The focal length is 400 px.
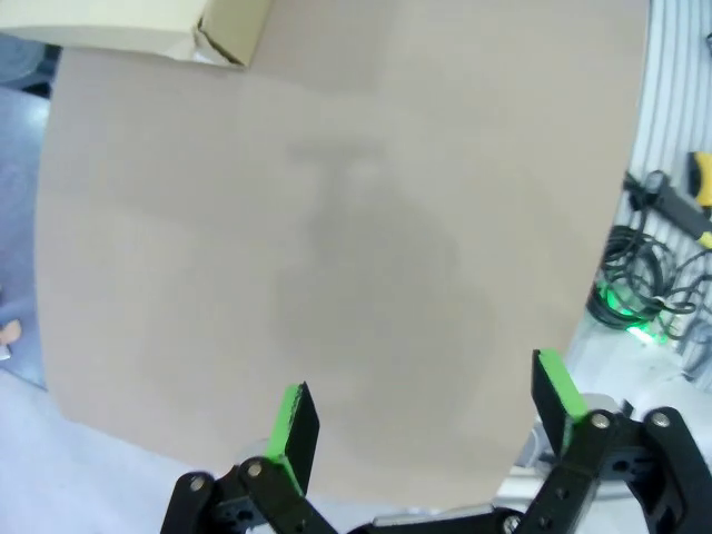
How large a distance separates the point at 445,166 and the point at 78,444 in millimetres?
2108

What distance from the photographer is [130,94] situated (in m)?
0.314

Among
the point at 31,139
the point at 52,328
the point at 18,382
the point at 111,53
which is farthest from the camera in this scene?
the point at 18,382

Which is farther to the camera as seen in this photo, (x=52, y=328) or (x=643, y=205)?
(x=643, y=205)

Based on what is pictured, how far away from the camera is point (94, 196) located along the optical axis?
0.340 metres

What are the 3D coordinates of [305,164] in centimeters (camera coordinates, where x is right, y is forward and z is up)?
(-4.7, 33.9, 9.5)

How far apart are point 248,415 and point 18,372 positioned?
1.931 m

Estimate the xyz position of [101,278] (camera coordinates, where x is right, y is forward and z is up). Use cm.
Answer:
(-26.9, 36.3, -0.5)

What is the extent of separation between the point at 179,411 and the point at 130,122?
1.017 ft

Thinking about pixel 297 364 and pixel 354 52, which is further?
pixel 297 364

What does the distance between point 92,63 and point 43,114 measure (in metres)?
1.346

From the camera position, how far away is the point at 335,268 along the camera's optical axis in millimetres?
366

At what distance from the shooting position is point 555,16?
30.1cm

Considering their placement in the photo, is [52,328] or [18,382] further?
[18,382]

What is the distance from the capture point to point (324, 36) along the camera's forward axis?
30.8 centimetres

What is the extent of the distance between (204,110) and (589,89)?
1.194ft

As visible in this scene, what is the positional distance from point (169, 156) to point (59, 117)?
0.150m

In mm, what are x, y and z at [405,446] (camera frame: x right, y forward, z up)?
(52, 425, -195)

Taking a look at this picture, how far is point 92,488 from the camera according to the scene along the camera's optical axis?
1608 mm

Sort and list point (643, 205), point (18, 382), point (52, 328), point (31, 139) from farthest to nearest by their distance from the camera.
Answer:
point (18, 382), point (31, 139), point (643, 205), point (52, 328)

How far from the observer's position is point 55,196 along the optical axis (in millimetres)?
338

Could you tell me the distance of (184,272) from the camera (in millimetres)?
363

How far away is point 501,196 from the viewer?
350 mm
